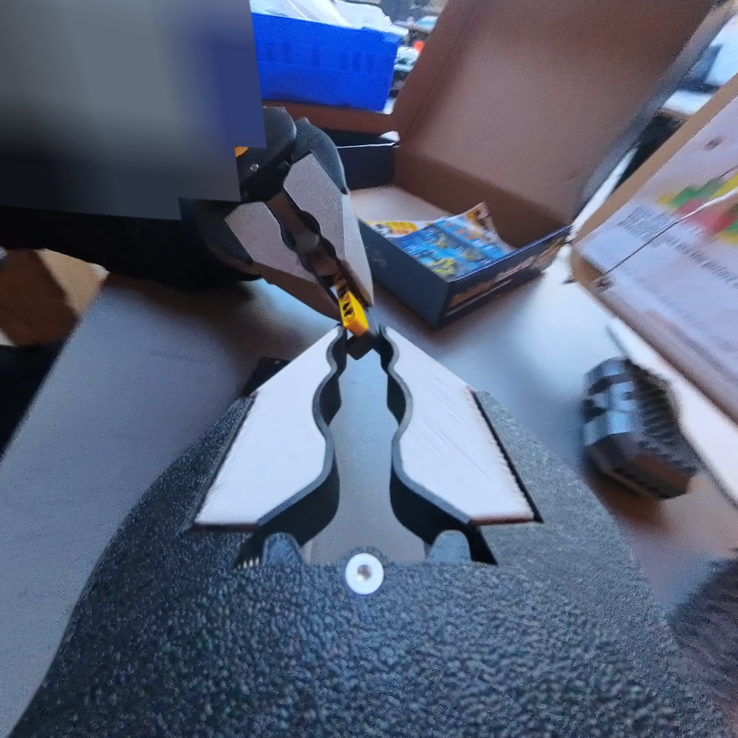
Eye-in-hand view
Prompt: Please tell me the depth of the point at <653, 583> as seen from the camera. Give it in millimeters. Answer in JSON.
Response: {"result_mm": 197}

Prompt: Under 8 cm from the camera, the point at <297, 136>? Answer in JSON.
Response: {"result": false}

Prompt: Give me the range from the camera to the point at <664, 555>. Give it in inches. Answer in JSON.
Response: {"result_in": 8.2}

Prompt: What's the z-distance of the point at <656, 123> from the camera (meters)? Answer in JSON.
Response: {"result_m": 1.526}

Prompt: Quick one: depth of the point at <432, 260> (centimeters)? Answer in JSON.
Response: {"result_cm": 39.6}

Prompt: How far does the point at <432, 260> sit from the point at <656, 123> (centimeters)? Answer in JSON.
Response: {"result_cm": 197.8}

